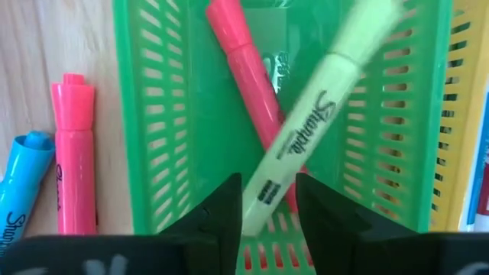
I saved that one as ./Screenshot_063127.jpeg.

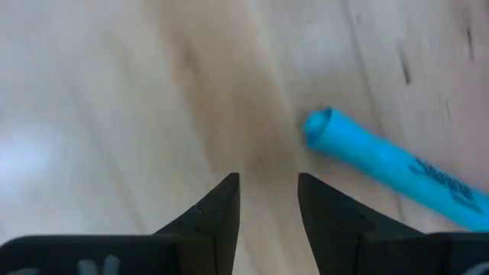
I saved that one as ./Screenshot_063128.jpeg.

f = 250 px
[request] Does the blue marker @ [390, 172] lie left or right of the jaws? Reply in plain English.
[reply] To center on the blue marker @ [390, 172], the arm must translate right.
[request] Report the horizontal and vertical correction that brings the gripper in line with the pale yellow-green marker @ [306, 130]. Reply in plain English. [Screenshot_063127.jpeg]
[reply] Getting the TCP in line with the pale yellow-green marker @ [306, 130] takes 0.6 inches to the right and 0.9 inches up.
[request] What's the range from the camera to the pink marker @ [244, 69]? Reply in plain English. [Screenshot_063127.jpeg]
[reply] In camera coordinates, the pink marker @ [244, 69] has a depth of 4.9 inches.
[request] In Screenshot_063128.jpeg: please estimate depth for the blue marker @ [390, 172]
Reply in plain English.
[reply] The depth of the blue marker @ [390, 172] is 3.8 inches.
